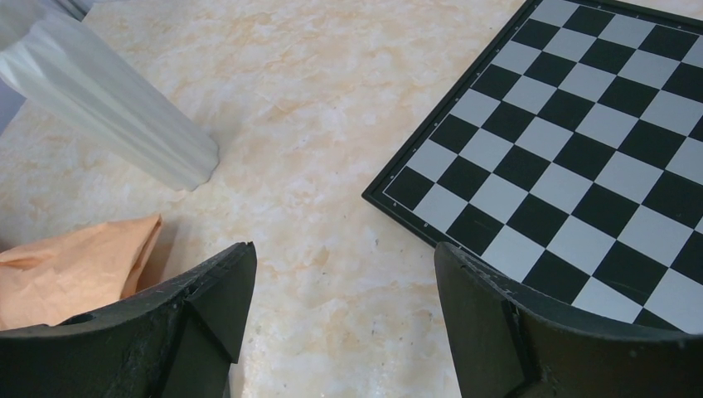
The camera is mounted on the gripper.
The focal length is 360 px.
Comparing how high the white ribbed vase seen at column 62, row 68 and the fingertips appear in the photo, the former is higher.
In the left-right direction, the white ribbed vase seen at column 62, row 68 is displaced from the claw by 22.8 cm left.
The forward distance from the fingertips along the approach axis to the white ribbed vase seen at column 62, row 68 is 18.5 cm.
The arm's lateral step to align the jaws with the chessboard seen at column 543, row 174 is 17.0 cm right.
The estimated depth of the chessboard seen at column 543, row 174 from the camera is 30.8 cm.
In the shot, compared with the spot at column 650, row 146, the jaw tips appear lower.
